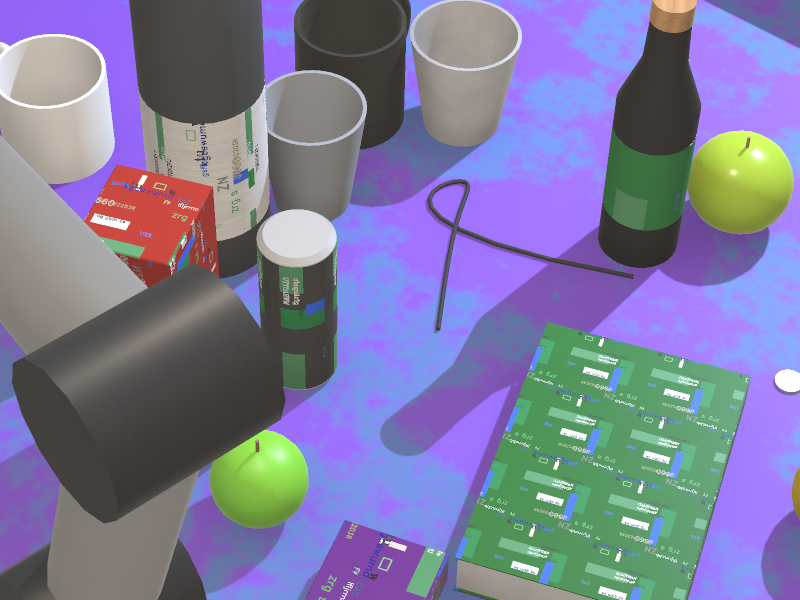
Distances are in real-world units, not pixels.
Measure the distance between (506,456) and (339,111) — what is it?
327 mm

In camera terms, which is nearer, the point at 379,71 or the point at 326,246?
the point at 326,246

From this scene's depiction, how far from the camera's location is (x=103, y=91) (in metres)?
1.496

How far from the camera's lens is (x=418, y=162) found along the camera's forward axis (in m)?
1.547

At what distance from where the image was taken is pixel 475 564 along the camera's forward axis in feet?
4.101

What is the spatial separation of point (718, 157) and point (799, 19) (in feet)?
0.895

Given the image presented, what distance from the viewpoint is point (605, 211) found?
1.461 m

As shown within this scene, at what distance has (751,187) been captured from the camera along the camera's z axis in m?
1.448

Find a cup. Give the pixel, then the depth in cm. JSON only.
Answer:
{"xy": [314, 120], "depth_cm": 150.3}

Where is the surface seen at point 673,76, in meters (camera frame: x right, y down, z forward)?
(0.187, -0.153, 1.355)

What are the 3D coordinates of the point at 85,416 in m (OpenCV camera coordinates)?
(-0.128, 0.048, 0.808)

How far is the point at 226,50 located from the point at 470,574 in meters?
0.378

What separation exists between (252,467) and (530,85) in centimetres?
48.7

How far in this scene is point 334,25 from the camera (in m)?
1.566

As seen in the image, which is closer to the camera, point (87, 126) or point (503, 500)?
point (503, 500)

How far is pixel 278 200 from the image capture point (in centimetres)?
149.7

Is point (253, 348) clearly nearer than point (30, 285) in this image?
Yes

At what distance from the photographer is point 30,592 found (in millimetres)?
1044

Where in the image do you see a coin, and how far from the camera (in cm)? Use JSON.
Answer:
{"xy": [788, 381], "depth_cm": 140.0}
